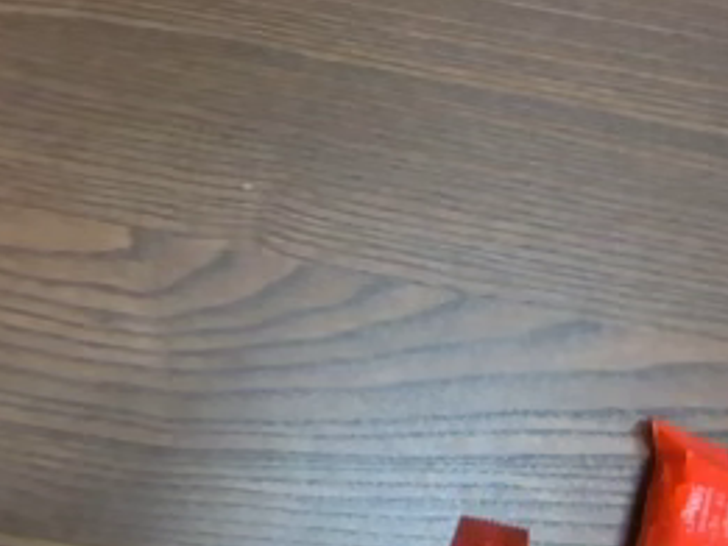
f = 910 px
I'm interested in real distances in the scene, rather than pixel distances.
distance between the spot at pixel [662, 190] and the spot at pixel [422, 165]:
100 mm
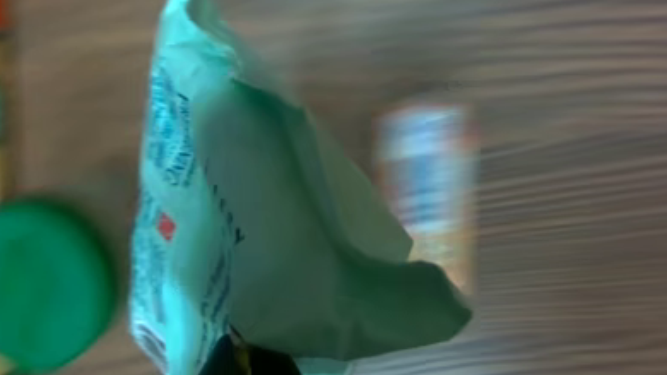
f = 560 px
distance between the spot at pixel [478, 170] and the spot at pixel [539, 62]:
52 mm
